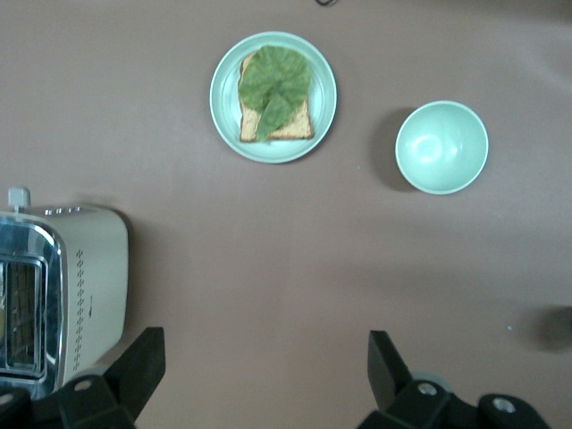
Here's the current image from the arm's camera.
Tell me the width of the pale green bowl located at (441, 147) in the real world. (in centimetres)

~13.0 cm

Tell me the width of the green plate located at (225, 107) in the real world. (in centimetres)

~19.9 cm

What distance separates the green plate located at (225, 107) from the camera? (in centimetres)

~55.6 cm

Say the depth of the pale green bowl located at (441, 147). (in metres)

~0.546 m

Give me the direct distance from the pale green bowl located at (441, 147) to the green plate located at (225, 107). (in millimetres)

~350 mm

